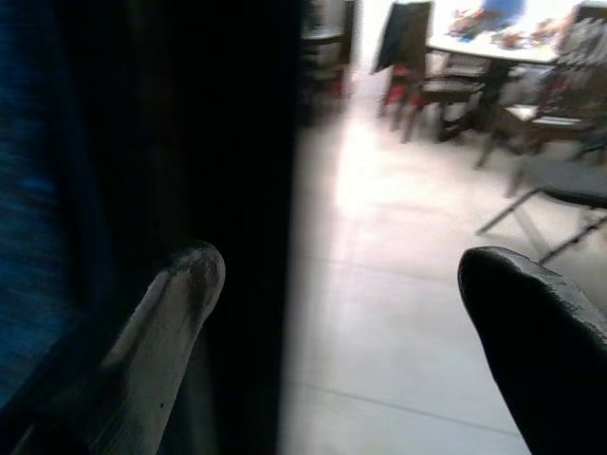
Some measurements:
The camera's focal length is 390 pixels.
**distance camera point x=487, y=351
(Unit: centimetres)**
Seen from the camera, point x=487, y=351 lies at a depth of 9.7 centimetres.

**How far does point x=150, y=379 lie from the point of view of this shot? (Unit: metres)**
Point x=150, y=379 is at a depth of 0.065 metres.

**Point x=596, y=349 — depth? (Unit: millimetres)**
From the lens, point x=596, y=349 is about 64 millimetres away.

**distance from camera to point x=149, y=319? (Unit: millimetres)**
The distance between the lens and point x=149, y=319 is 66 millimetres.

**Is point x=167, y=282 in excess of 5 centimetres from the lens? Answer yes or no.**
yes

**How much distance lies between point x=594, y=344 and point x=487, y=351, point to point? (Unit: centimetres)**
Taking depth into account, point x=594, y=344 and point x=487, y=351 are 3.5 centimetres apart.

